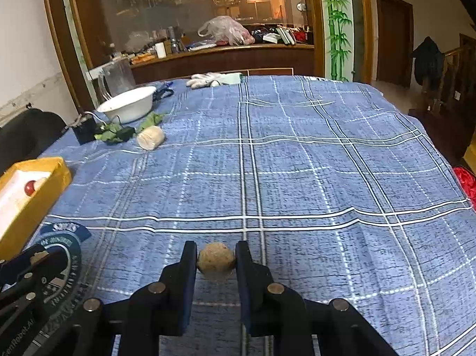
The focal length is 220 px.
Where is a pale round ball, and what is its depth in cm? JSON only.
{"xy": [215, 260], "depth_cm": 11.0}
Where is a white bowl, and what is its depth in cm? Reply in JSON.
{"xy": [132, 104], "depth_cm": 41.3}
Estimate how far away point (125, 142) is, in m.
0.369
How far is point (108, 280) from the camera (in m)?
0.174
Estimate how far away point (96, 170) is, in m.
0.321
